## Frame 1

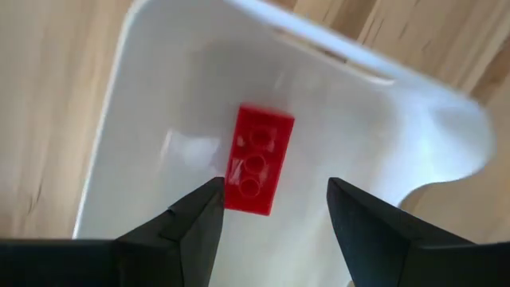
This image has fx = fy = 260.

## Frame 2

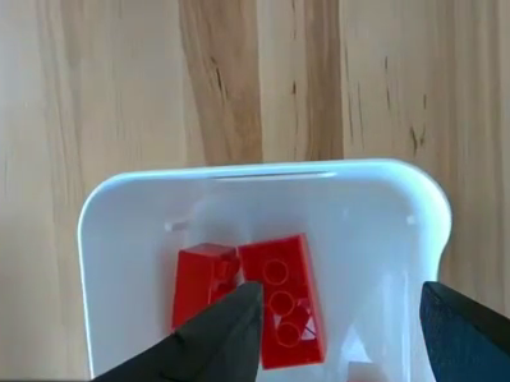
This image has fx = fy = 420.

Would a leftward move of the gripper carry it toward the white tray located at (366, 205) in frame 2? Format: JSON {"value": false}
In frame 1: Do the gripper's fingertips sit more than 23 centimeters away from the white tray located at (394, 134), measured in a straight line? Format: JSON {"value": false}
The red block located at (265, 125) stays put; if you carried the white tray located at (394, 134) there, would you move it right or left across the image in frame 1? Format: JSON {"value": "left"}
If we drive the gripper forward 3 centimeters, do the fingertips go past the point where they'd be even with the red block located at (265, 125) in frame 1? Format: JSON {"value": false}
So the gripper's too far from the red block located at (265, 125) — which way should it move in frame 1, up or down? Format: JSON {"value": "up"}
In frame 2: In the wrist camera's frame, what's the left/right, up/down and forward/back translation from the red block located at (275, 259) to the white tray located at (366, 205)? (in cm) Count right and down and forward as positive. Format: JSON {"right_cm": 4.8, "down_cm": -2.8, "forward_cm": 1.4}
